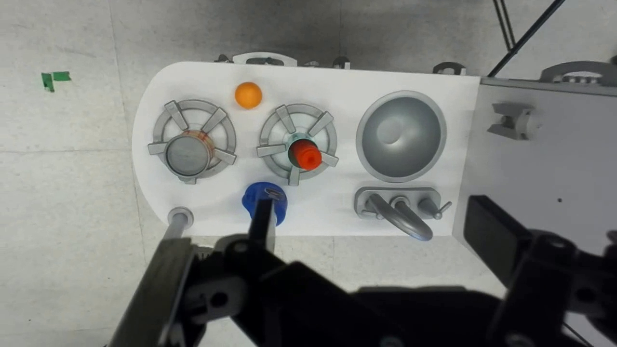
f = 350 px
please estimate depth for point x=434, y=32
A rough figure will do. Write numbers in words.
Forty inches
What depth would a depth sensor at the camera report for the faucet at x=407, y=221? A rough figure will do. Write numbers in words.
Twenty-one inches
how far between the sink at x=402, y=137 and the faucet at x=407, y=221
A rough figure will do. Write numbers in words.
Seven inches
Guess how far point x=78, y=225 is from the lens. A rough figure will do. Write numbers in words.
Forty-three inches
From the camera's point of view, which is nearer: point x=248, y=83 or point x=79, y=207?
Point x=248, y=83
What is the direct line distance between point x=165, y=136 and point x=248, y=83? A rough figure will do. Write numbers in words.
Seven inches
